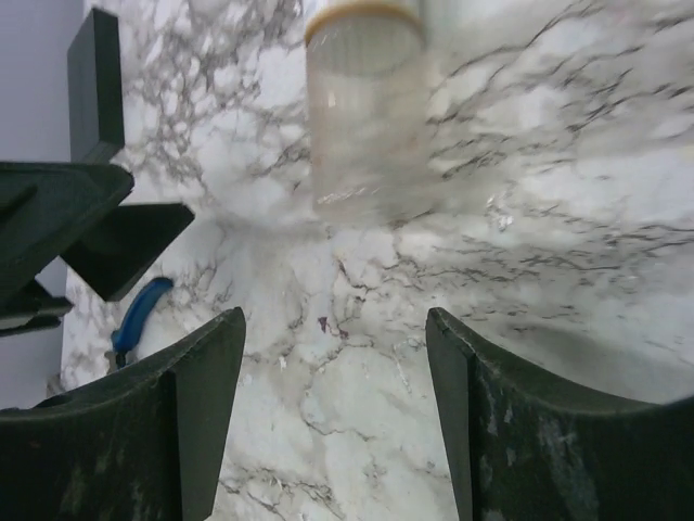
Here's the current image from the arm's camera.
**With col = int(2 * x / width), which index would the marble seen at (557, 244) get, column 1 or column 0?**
Column 1

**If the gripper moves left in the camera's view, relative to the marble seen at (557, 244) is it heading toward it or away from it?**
Away from it

